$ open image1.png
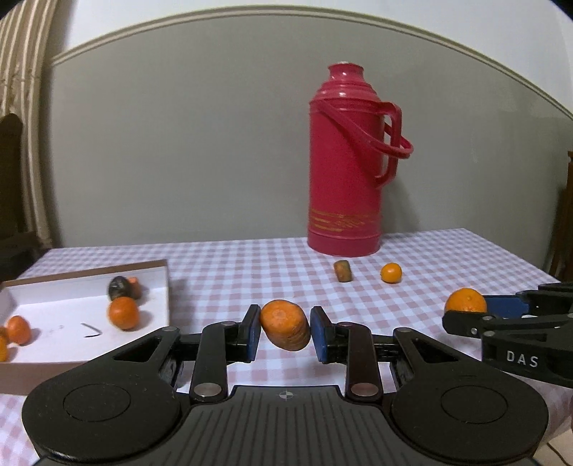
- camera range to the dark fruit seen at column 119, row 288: 0.30 m.
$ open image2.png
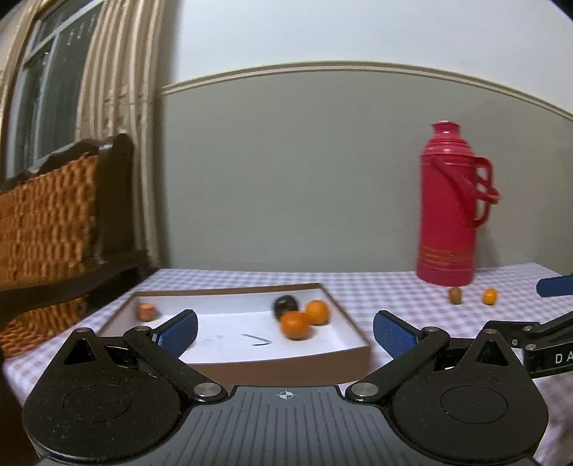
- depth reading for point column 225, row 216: 0.72 m.
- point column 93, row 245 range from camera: 0.56 m.
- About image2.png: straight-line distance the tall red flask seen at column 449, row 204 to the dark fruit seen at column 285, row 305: 0.40 m.
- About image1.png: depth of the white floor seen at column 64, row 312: 0.28 m.
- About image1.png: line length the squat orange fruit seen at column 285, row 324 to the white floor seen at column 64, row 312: 0.36 m.
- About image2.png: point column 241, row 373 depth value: 0.24 m.
